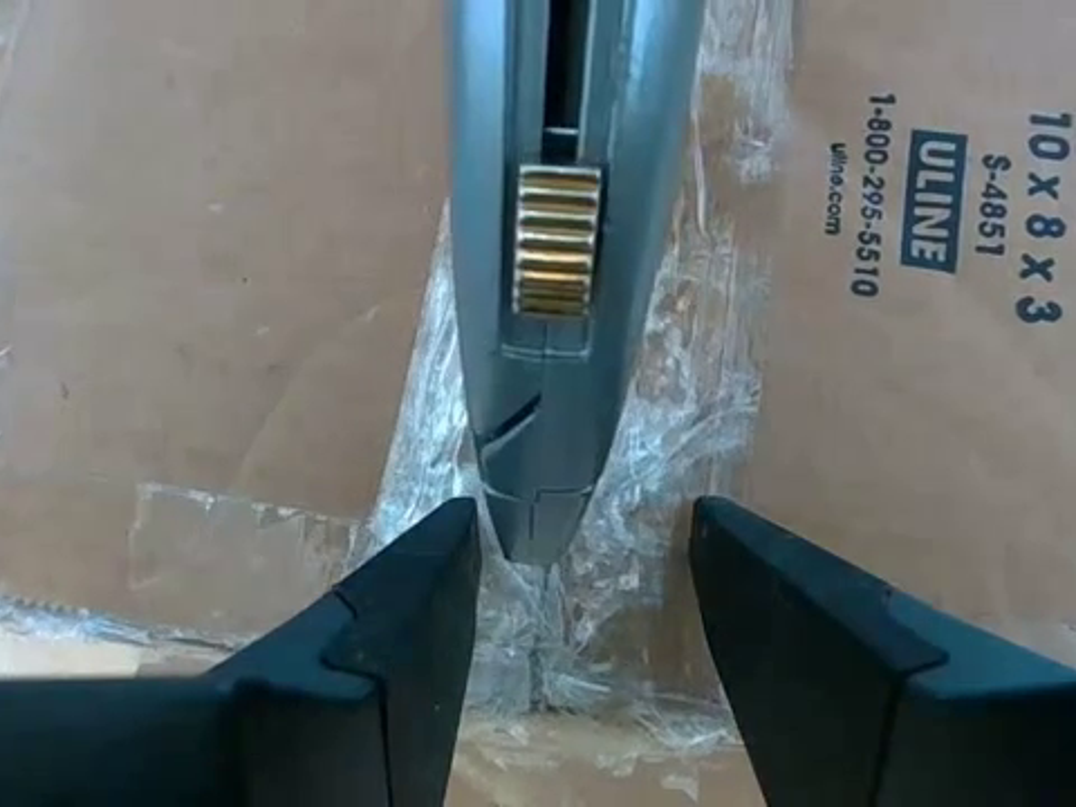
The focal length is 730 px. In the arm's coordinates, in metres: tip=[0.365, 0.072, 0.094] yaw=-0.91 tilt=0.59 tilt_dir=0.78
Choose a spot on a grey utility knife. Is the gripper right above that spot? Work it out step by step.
Grey utility knife: at (543, 247)
Going straight down, the gripper lands at: (593, 539)
Error right in the image ~ -0.005 m
Error up in the image ~ 0.028 m
Image right, in the arm's axes = (cos(yaw), sin(yaw)) = (cos(-0.91), sin(-0.91)) = (0.614, -0.790)
Image up, in the arm's axes = (-sin(yaw), cos(yaw)) = (0.790, 0.614)
Move = error right * image right + error up * image up = -0.005 * (0.614, -0.790) + 0.028 * (0.790, 0.614) = (0.019, 0.021) m
New position = tip + move = (0.365, 0.072) + (0.019, 0.021) = (0.384, 0.093) m
Length of the move = sqrt(0.019**2 + 0.021**2) = 0.028 m
Lined up (within 0.02 m)? 0.028 >= 0.02, so no
